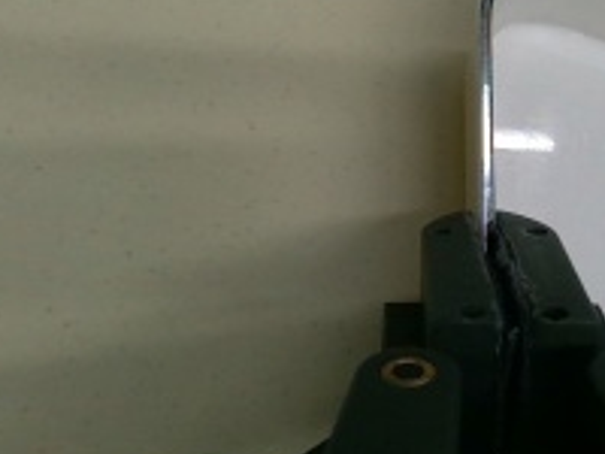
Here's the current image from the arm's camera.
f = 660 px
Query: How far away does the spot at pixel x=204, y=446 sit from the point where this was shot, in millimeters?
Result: It's 104 millimeters away.
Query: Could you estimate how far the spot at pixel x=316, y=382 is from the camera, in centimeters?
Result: Estimated at 11.2 centimeters.
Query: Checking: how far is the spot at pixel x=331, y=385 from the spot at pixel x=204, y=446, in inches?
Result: approx 0.9 inches
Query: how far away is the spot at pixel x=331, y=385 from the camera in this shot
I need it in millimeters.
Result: I'd estimate 112 millimeters.
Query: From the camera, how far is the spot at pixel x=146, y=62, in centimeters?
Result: Roughly 12.4 centimeters.
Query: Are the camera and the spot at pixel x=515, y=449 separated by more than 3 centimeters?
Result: Yes
